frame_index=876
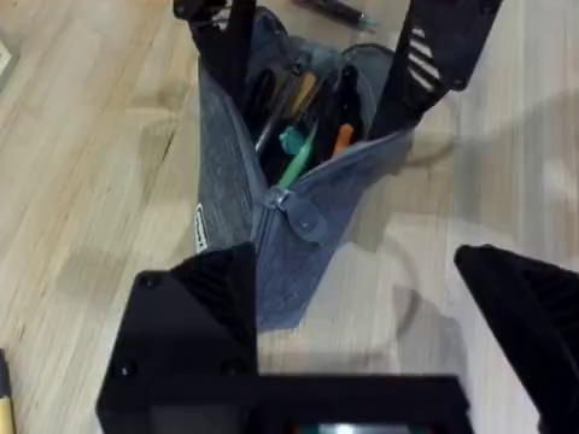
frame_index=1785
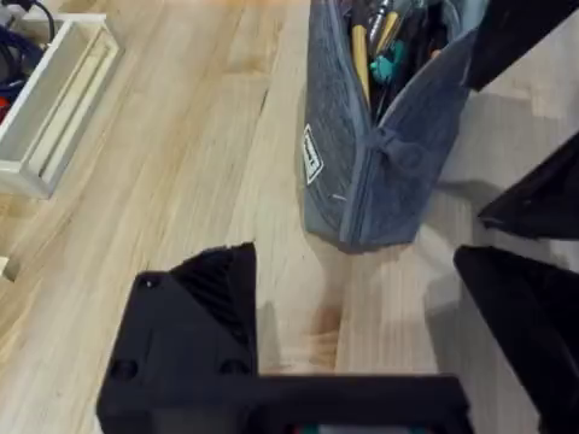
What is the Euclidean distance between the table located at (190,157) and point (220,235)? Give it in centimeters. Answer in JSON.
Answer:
{"estimate_cm": 8.2}
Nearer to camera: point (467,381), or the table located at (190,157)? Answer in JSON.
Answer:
{"estimate": "point (467,381)"}
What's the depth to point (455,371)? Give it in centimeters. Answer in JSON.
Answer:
{"estimate_cm": 26.6}
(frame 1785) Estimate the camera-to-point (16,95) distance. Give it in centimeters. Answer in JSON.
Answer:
{"estimate_cm": 38.3}
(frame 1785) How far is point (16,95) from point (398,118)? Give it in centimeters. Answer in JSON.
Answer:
{"estimate_cm": 34.0}
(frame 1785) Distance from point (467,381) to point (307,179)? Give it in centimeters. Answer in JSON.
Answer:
{"estimate_cm": 16.0}
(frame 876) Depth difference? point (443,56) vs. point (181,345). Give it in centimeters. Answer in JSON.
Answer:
{"estimate_cm": 12.3}
